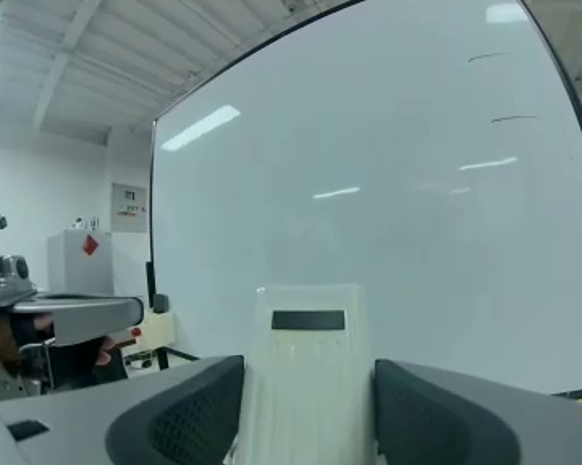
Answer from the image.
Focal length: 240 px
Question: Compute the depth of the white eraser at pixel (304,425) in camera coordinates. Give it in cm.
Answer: 7.3 centimeters

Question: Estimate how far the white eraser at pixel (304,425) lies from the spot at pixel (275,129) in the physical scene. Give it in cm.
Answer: 55.5 centimeters

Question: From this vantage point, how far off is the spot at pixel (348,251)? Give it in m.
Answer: 0.428 meters

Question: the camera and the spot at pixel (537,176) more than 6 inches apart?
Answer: yes

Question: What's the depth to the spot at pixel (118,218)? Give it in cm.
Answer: 275.4 centimeters

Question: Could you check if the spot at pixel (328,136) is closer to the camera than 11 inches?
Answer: no

